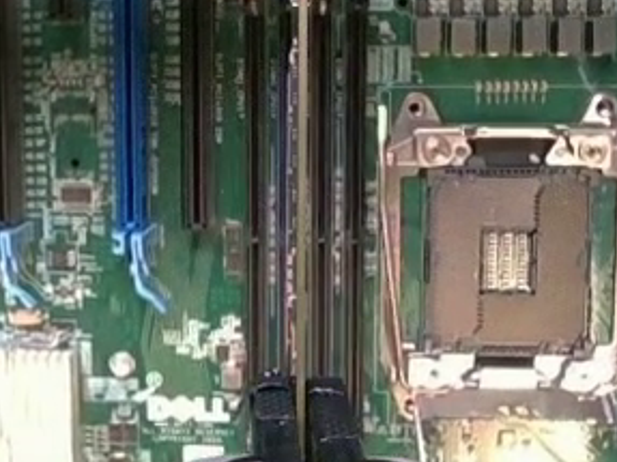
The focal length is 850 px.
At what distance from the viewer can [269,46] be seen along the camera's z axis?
0.255m

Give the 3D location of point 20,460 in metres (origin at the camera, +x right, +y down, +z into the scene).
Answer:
(-0.093, 0.074, 0.271)

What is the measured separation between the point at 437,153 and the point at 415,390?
0.073 metres

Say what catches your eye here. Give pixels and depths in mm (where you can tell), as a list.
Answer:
- ram [304, 166]
- socket [508, 252]: 268 mm

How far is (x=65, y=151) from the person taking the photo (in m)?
0.261

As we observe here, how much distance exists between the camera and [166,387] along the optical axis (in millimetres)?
275

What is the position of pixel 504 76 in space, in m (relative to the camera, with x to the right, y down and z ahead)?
(0.059, -0.047, 0.260)

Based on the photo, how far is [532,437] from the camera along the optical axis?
28.0 centimetres

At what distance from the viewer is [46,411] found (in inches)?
10.38

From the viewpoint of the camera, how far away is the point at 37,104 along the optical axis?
0.259m

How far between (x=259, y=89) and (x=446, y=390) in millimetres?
109

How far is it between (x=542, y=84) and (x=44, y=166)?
15.6 centimetres

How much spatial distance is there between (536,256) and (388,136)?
0.058 meters

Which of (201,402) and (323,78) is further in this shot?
(201,402)

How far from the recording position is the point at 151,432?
0.912ft

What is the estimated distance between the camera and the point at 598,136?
26.2 cm
